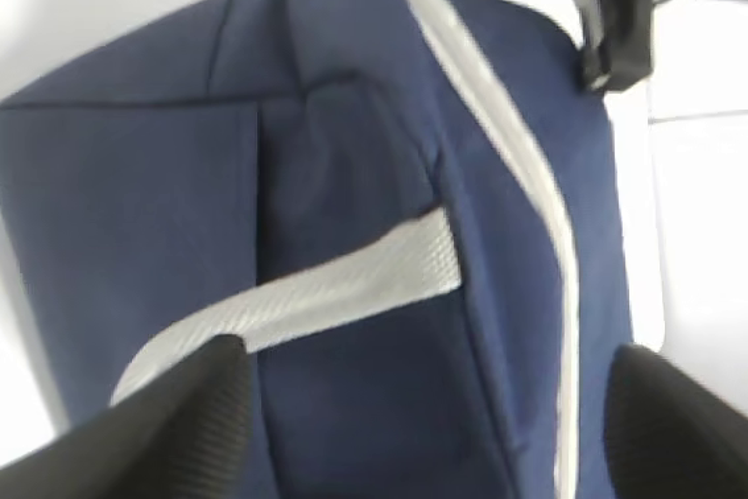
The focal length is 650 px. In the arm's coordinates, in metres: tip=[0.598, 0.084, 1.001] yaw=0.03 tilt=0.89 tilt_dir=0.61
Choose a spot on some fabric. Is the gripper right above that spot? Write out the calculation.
Fabric: at (247, 139)
Spot straight below the gripper: (63, 347)
Error right in the image ~ 0.014 m
Error up in the image ~ 0.071 m
Image right, in the arm's axes = (cos(yaw), sin(yaw)) = (cos(0.03), sin(0.03)) = (1.000, 0.030)
Image up, in the arm's axes = (-sin(yaw), cos(yaw)) = (-0.030, 1.000)
Move = error right * image right + error up * image up = 0.014 * (1.000, 0.030) + 0.071 * (-0.030, 1.000) = (0.012, 0.071) m
Goal = tip + move = (0.598, 0.084) + (0.012, 0.071) = (0.610, 0.155) m
Distance to move = sqrt(0.012**2 + 0.071**2) = 0.072 m
Lined up (within 0.02 m)? 0.072 >= 0.02, so no
